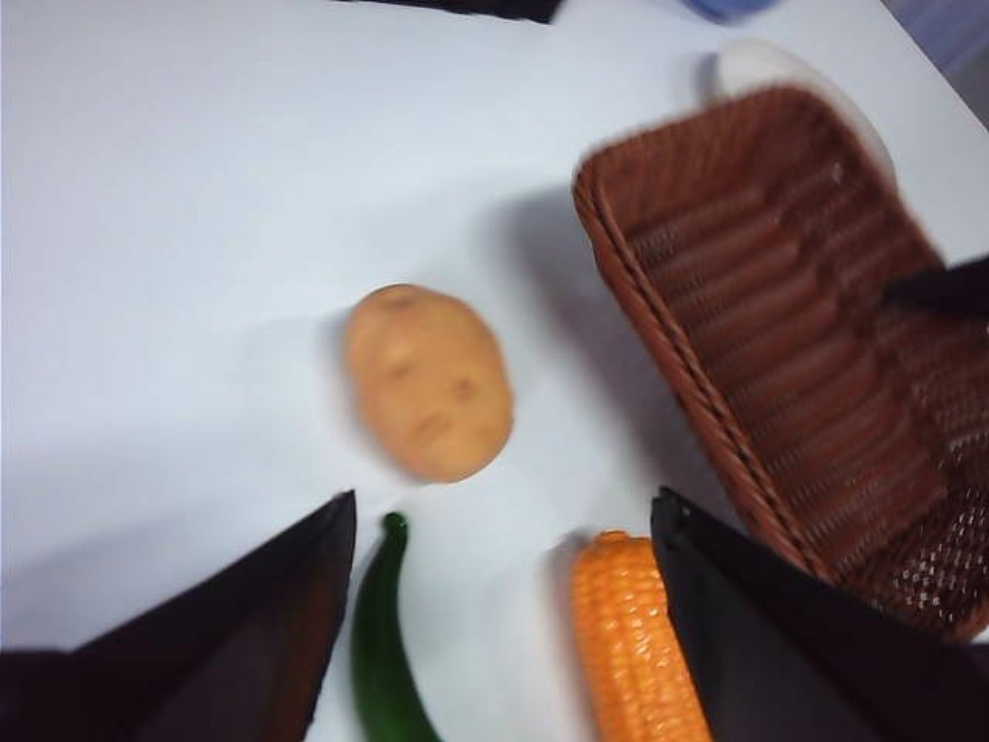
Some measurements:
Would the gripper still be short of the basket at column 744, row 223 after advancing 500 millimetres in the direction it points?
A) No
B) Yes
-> A
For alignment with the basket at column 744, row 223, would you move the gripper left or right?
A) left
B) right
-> B
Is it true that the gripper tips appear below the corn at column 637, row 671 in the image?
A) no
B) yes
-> A
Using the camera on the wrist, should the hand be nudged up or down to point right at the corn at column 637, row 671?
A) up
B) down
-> B
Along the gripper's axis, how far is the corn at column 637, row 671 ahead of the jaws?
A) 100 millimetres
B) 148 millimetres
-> A
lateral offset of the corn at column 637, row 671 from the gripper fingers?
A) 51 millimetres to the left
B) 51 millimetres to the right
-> B
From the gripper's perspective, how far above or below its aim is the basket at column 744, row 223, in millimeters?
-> 7 millimetres up
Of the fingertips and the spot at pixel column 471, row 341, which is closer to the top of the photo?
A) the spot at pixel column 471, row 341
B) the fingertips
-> A
